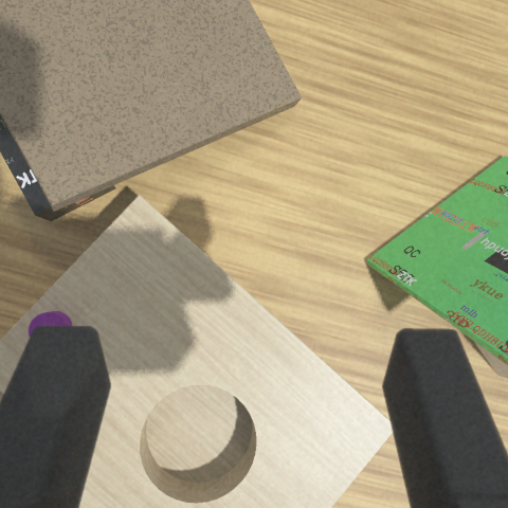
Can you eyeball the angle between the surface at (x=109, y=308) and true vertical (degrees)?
Around 90°
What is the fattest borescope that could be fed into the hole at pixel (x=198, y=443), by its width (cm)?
Around 5.3 cm
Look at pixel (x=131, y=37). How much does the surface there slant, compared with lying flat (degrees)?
Around 13°
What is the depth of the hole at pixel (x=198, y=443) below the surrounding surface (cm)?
Around 2.4 cm
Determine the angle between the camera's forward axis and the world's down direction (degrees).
Around 6°
